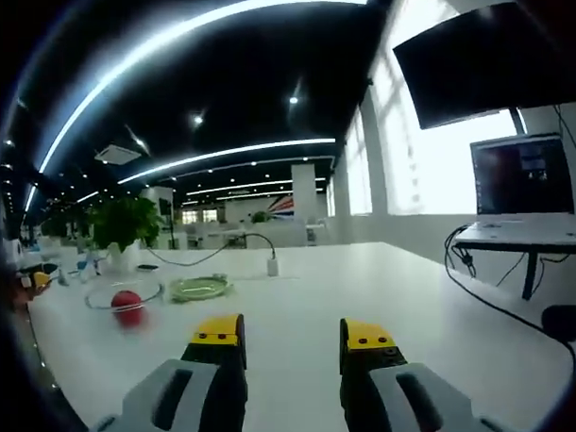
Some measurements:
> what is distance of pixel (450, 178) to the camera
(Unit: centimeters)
~89.5 cm
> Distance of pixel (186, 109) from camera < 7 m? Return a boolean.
true
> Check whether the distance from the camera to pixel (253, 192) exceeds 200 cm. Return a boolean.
true
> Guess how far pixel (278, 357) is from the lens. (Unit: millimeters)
~203 mm
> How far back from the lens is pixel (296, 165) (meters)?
~5.430 m
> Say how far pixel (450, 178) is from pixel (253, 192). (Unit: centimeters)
~501.1 cm
